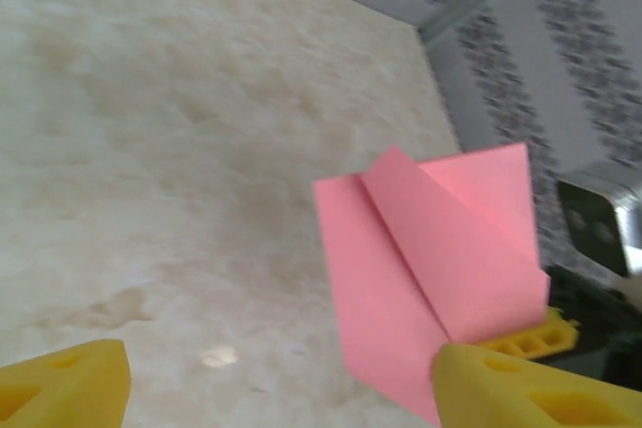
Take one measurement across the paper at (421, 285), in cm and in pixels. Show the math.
Actual span ≈ 8.6 cm
Endpoints: (335, 300), (538, 267)
Span in the image = √((538 - 335)² + (300 - 267)²) = 206 px
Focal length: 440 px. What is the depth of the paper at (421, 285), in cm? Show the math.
Depth = focal length · actual span / span in the image = 440 · 8.6 / 206 = 18.4 cm
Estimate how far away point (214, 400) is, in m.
0.336
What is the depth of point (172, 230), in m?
0.365
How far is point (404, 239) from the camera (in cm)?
18.5
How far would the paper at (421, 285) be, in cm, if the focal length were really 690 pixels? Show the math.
Depth = focal length · actual span / span in the image = 690 · 8.6 / 206 = 28.8 cm
